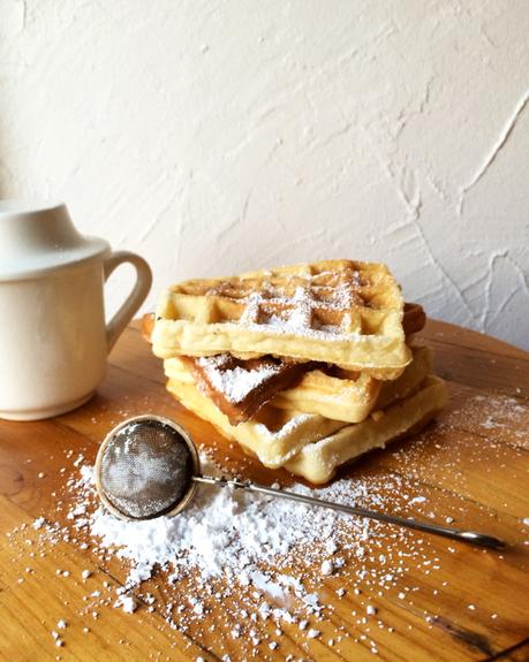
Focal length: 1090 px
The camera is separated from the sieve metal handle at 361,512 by 19.2 in.
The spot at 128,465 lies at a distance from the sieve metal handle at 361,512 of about 4.4 in.
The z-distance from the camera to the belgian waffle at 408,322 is 23.4 in.
